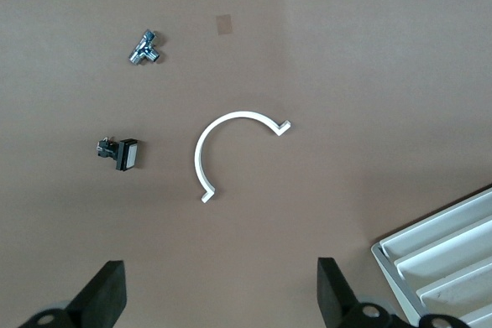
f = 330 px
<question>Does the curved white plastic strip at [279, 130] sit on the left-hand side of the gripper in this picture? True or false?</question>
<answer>false</answer>
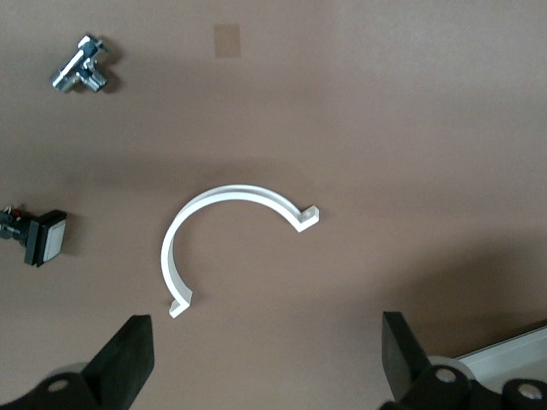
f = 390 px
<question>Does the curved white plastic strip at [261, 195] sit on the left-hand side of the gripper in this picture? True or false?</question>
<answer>true</answer>
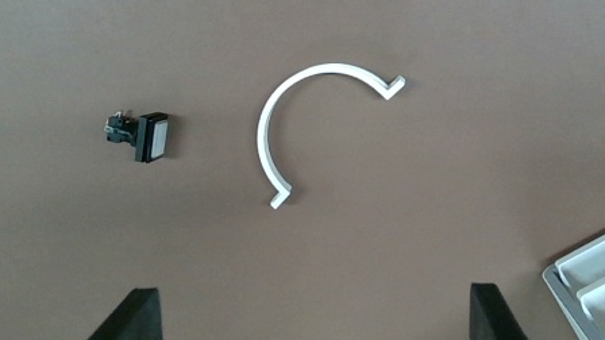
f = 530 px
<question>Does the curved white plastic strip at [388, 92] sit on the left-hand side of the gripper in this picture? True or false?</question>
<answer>false</answer>
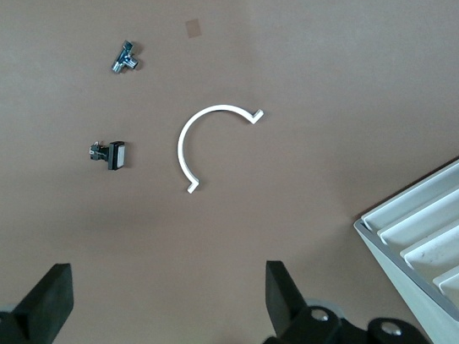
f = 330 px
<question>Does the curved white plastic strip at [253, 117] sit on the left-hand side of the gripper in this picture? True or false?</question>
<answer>false</answer>
